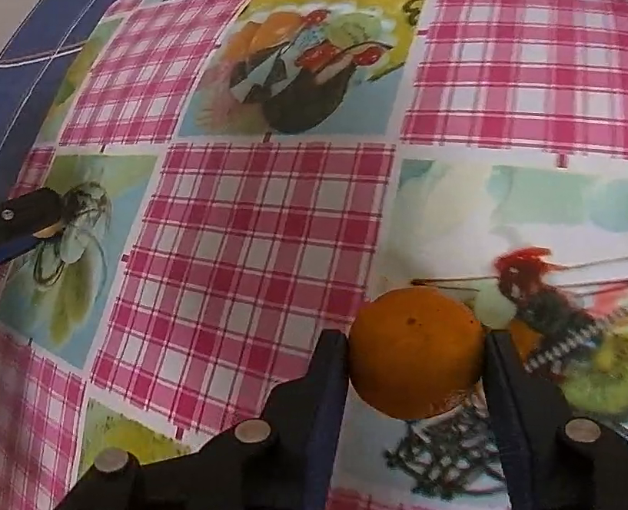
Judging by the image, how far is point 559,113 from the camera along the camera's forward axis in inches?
5.87

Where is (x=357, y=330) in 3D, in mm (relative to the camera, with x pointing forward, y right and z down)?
(115, 10, 19)

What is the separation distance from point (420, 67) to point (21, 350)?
25.8 centimetres

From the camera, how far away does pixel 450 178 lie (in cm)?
16.0

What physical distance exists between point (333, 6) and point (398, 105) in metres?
0.085

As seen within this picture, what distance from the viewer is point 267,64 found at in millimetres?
221

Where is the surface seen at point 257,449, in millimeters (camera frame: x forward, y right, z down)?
(76, -11, 33)

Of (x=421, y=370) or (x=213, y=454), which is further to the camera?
(x=421, y=370)

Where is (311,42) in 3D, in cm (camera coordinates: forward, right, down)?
(21.5, -0.4, -10.3)

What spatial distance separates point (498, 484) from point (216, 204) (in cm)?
15.5

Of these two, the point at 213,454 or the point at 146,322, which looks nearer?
the point at 213,454

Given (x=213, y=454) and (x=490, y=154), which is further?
(x=490, y=154)

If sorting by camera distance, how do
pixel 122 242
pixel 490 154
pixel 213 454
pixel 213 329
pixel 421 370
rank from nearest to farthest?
pixel 213 454, pixel 421 370, pixel 490 154, pixel 213 329, pixel 122 242

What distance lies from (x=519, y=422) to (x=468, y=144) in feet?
0.369

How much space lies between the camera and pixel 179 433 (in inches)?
6.76

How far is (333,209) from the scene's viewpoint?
177 millimetres

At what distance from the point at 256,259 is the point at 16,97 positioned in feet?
1.193

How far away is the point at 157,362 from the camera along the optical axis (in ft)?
0.618

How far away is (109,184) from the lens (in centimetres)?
24.3

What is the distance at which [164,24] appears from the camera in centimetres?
28.7

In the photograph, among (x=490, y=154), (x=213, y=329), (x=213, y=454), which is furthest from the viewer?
(x=213, y=329)

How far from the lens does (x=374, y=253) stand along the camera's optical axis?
0.164 meters

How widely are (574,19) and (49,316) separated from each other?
298mm
